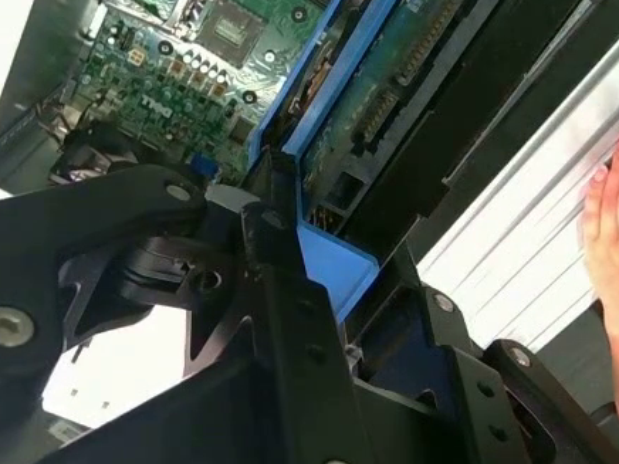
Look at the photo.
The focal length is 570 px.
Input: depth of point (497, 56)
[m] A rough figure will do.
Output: About 0.12 m.
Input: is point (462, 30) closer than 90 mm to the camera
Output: No.
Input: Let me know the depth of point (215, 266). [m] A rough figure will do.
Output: About 0.11 m.
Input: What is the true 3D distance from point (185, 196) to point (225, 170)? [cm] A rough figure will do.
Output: About 38 cm.
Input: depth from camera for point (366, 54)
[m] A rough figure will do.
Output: About 0.14 m.
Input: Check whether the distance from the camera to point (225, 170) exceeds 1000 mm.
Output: No.
